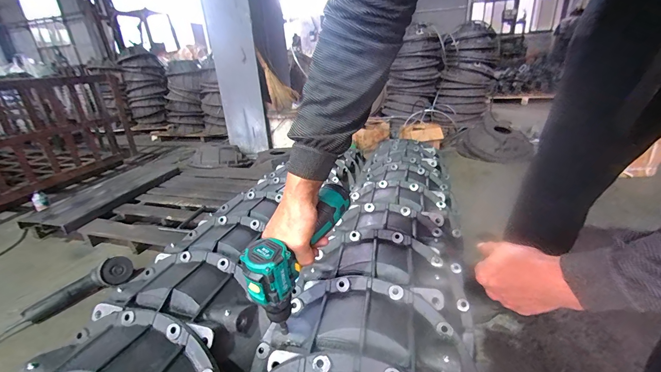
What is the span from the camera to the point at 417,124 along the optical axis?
2.23 m

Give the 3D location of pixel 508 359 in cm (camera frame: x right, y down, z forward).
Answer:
(43.9, 42.8, 74.3)

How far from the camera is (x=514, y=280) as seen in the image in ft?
1.21

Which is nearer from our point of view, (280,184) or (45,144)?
(280,184)

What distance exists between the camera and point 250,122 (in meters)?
2.08

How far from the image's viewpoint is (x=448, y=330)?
0.53 metres

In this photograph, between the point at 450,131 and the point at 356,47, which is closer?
the point at 356,47

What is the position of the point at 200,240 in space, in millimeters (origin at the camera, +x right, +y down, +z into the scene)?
(-320, 135, 741)

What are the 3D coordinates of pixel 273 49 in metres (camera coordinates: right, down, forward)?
(-0.394, -0.940, 2.076)

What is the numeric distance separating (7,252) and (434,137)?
2316 mm

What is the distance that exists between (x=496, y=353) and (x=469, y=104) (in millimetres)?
2175

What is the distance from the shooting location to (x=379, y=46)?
1.189 ft

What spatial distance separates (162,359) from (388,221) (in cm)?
54.0

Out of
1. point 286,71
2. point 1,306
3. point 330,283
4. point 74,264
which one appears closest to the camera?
point 330,283

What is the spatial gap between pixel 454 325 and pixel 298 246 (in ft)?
1.41

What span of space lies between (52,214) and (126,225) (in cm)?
31.5

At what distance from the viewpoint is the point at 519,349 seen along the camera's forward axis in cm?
76.9

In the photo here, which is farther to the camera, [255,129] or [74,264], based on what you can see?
[255,129]

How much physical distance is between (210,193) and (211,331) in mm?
1168

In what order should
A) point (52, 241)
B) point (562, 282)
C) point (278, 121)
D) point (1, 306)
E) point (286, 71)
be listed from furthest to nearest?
point (286, 71), point (278, 121), point (52, 241), point (1, 306), point (562, 282)

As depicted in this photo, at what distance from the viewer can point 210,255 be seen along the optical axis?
0.67 m

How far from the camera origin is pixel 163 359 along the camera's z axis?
470 mm

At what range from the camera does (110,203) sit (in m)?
1.39
